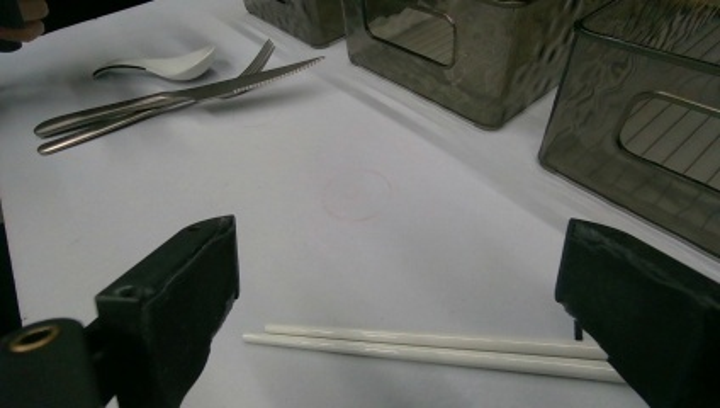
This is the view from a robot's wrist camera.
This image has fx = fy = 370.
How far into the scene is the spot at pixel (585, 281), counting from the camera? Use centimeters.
The spot at pixel (585, 281) sits 8.2 centimetres from the camera.
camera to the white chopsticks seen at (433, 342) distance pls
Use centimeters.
The scene depth at the white chopsticks seen at (433, 342) is 14.9 centimetres.
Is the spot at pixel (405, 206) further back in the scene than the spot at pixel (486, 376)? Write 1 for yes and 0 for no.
1
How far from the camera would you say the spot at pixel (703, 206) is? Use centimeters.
The range from the camera to the spot at pixel (703, 206) is 15.0 centimetres.
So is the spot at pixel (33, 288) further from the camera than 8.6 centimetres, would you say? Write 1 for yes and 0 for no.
1
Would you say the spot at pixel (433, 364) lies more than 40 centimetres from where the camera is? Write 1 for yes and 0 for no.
0
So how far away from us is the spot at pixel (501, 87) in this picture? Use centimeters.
From the look of it, the spot at pixel (501, 87) is 20.9 centimetres from the camera.
